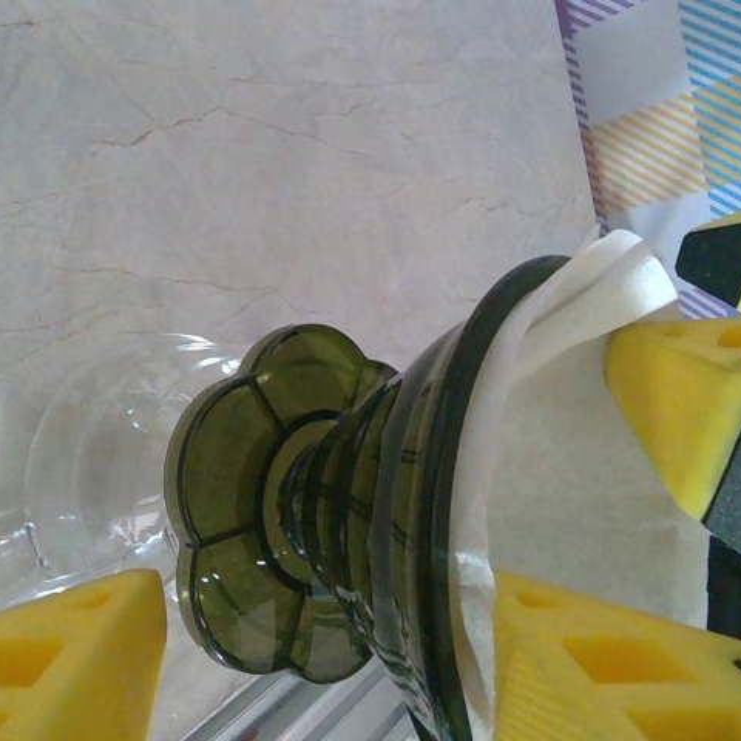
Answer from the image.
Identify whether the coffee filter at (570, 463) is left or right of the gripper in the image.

right

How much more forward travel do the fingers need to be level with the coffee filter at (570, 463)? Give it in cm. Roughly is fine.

4

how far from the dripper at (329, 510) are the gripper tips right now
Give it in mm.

35

